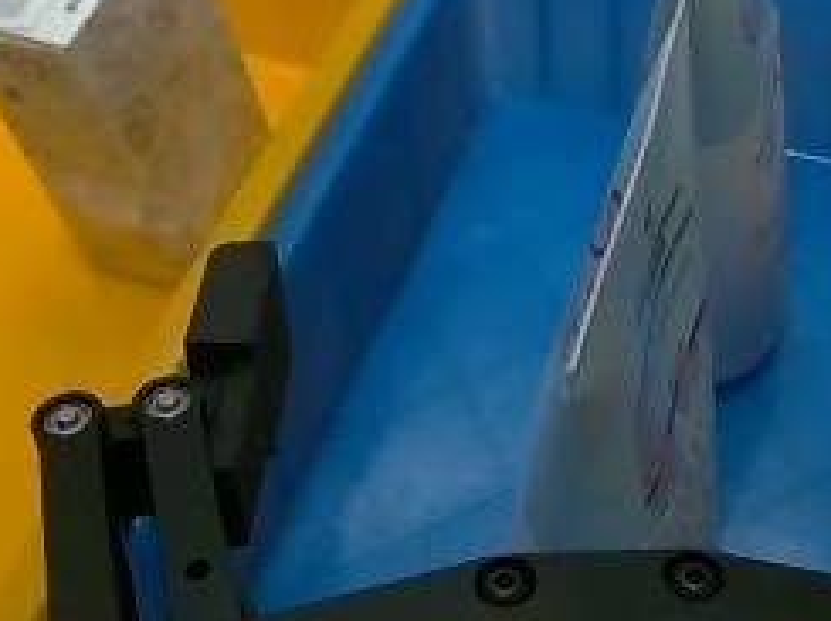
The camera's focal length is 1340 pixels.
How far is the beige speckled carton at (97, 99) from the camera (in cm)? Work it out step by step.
Real size ≈ 6.8 cm
Edge pixels: (18, 147), (227, 21)
Apparent size = √((227 − 18)² + (147 − 21)²) = 244 px
Depth = focal length × real size ÷ apparent size = 1340 × 6.8 ÷ 244 = 37.3 cm
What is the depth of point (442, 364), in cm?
37.8
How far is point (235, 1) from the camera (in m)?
0.45
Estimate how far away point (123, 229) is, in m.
0.38
